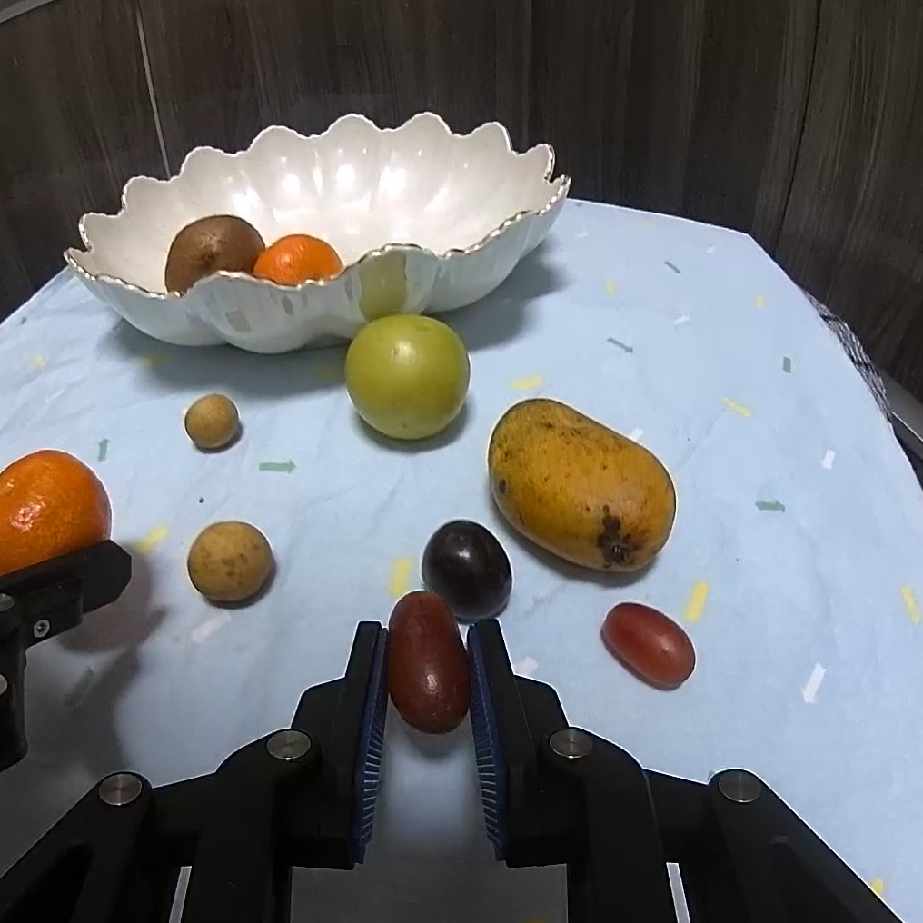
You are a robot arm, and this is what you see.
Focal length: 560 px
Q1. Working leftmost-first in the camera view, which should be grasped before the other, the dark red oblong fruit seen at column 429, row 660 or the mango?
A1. the dark red oblong fruit

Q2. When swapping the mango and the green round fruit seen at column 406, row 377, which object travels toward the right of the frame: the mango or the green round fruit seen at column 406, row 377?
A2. the green round fruit

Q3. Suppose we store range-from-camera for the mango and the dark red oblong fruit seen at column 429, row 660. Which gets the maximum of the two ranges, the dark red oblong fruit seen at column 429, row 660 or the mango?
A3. the mango

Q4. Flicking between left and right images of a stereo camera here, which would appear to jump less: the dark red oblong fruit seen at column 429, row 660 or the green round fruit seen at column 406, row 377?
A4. the green round fruit

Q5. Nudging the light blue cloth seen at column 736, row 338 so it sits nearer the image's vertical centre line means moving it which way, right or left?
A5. left

